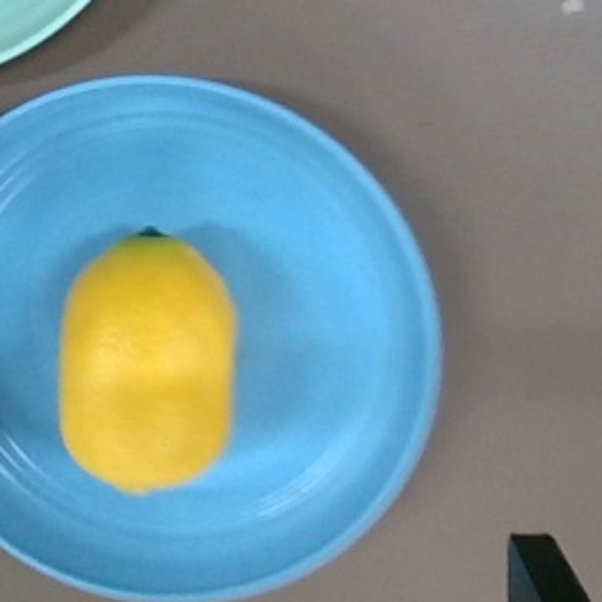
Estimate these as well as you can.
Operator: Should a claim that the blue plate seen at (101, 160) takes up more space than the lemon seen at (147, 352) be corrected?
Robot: no
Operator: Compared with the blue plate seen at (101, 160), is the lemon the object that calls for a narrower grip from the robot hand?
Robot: yes
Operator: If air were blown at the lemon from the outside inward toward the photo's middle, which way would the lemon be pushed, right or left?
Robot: right
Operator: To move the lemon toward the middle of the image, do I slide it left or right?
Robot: right
